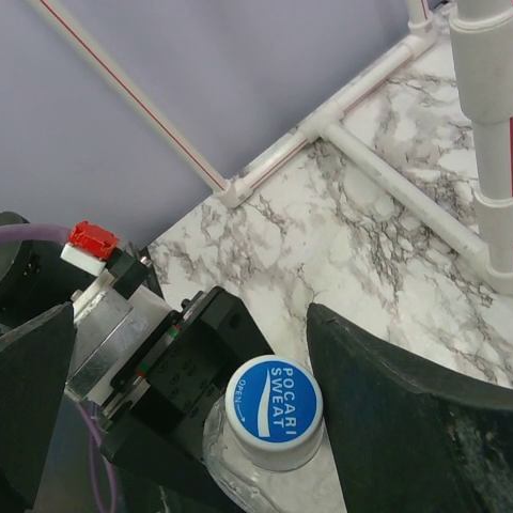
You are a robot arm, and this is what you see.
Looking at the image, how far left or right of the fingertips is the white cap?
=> Right 0.026 m
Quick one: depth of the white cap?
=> About 0.124 m
